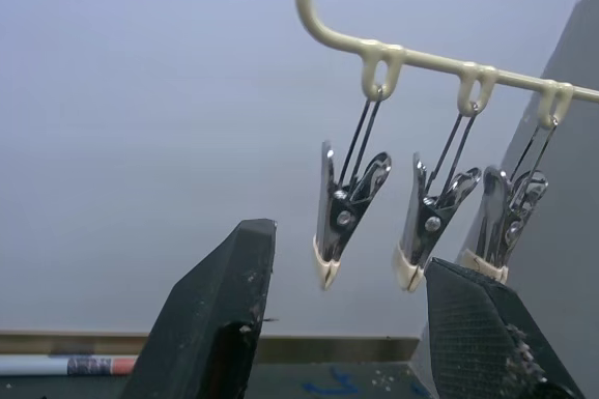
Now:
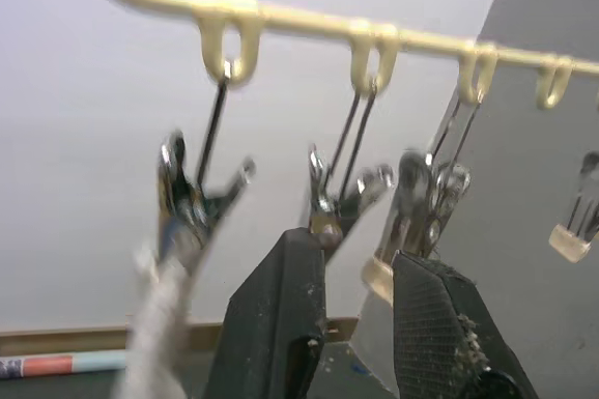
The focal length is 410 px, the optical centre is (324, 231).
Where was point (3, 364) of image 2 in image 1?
[97, 361]
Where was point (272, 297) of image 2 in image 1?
on the gripper
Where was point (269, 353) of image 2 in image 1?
on the gripper
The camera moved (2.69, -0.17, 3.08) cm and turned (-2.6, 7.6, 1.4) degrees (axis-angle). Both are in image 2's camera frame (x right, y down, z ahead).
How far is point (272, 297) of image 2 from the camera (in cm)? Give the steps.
Match in image 1: it moves with the camera, so can't triangulate
Depth by eye ≈ 7.1 cm
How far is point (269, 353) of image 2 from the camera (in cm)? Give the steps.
Match in image 1: it moves with the camera, so can't triangulate
Depth by eye ≈ 6.3 cm
